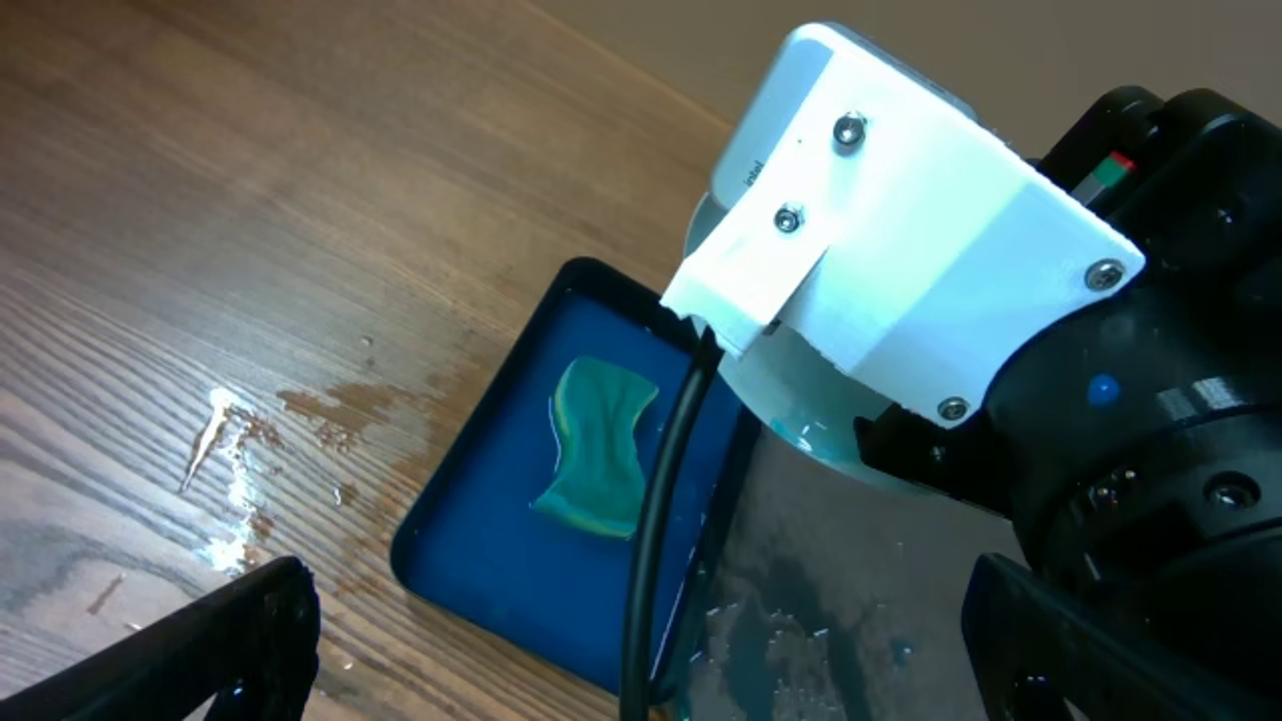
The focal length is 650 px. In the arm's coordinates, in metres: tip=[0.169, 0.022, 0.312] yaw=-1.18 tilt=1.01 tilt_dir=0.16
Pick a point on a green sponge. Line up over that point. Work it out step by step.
Green sponge: pixel (593, 493)
Spot straight below the gripper: (434, 690)
Gap right in the picture: about 0.079 m
Gap up in the picture: about 0.115 m
Picture right, in the arm's axes = (cos(yaw), sin(yaw)) = (cos(-1.18), sin(-1.18)) = (0.381, -0.925)
Picture up, in the arm's axes = (-sin(yaw), cos(yaw)) = (0.925, 0.381)
Move = gap right * picture right + gap up * picture up = 0.079 * (0.381, -0.925) + 0.115 * (0.925, 0.381) = (0.136, -0.029) m
New position = tip + move = (0.169, 0.022) + (0.136, -0.029) = (0.305, -0.007) m
Distance to move = sqrt(0.136^2 + (-0.029)^2) = 0.139 m
Already lined up (within 0.02 m)? 0.139 >= 0.02, so no
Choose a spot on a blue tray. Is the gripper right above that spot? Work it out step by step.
Blue tray: pixel (517, 571)
Spot straight below the gripper: (434, 690)
Gap right in the picture: about 0.040 m
Gap up in the picture: about 0.068 m
Picture right, in the arm's axes = (cos(yaw), sin(yaw)) = (cos(-1.18), sin(-1.18)) = (0.381, -0.925)
Picture up, in the arm's axes = (-sin(yaw), cos(yaw)) = (0.925, 0.381)
Move = gap right * picture right + gap up * picture up = 0.040 * (0.381, -0.925) + 0.068 * (0.925, 0.381) = (0.078, -0.011) m
New position = tip + move = (0.169, 0.022) + (0.078, -0.011) = (0.247, 0.011) m
Distance to move = sqrt(0.078^2 + (-0.011)^2) = 0.079 m
Lined up (within 0.02 m)? 0.079 >= 0.02, so no
